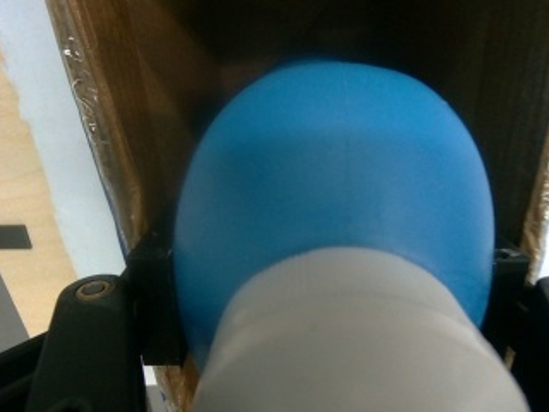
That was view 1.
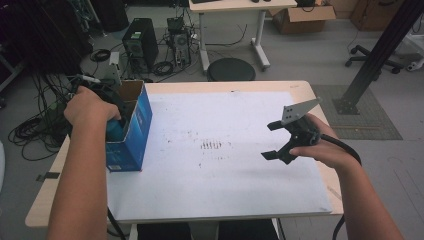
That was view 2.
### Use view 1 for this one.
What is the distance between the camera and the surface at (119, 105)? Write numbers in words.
eight centimetres

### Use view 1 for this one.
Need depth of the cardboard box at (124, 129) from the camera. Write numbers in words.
seven centimetres

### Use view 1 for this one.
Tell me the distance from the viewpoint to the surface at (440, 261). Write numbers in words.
seven centimetres

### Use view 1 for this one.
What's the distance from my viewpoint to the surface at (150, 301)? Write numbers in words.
eight centimetres

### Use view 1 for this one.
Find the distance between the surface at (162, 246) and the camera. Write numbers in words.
eight centimetres

